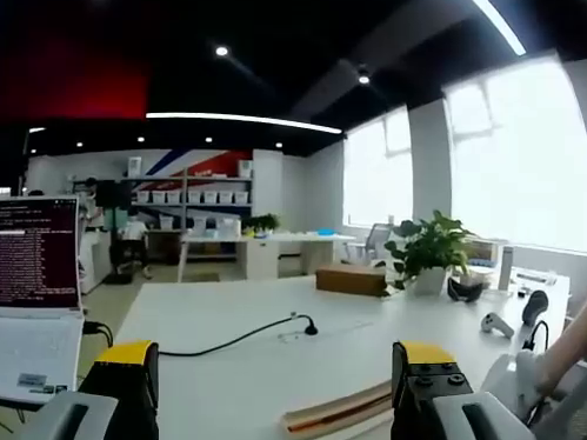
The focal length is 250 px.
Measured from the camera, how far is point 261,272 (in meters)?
3.177

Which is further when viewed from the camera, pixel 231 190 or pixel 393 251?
pixel 231 190

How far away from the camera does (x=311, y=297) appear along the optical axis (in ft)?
3.184

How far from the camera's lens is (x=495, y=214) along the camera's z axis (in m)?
1.962

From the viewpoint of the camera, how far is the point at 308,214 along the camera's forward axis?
20.309ft

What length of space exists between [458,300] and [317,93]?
358.5 cm

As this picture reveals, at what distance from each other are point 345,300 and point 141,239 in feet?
15.204

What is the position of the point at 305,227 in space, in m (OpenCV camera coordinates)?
(0.293, 0.191, 6.253)

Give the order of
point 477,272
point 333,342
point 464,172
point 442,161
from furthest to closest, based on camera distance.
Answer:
point 442,161
point 464,172
point 477,272
point 333,342

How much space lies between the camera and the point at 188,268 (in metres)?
4.287

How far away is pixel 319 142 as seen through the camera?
5.812 metres

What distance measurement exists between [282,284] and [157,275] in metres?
3.697

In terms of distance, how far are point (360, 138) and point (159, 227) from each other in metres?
4.793

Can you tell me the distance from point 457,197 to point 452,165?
0.380m

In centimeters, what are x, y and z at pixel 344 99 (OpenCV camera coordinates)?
(82.5, -194.6, 363.4)

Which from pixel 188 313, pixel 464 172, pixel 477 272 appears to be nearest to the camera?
pixel 188 313

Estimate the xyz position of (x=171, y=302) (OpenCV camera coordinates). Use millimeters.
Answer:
(-446, 300, 795)

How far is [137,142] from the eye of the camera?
16.996ft

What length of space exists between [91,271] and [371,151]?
5005mm

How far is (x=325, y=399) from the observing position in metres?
0.362

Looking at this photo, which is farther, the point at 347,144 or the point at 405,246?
the point at 347,144

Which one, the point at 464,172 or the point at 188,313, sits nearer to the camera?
the point at 188,313

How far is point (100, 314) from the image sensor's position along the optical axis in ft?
6.726
